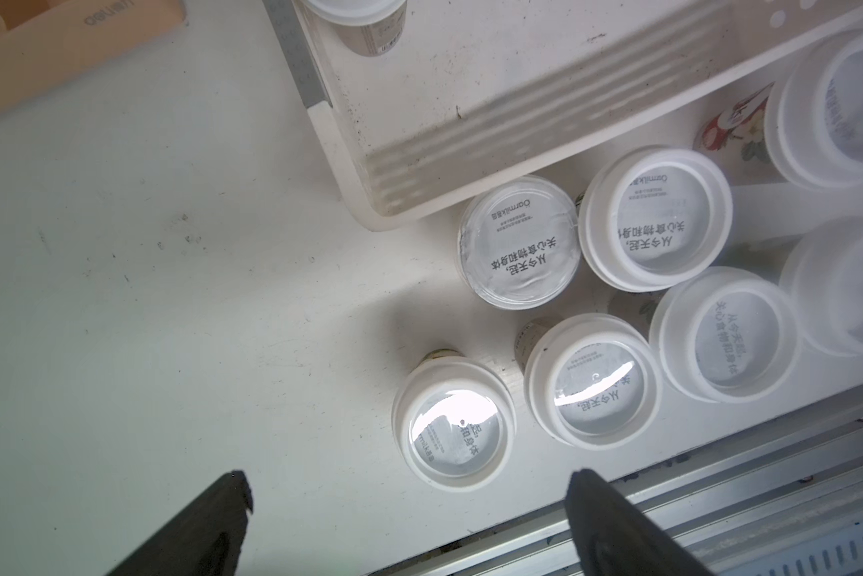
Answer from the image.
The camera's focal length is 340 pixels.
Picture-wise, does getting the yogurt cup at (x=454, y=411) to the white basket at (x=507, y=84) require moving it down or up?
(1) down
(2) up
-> 2
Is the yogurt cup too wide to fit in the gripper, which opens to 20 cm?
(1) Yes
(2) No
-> 2
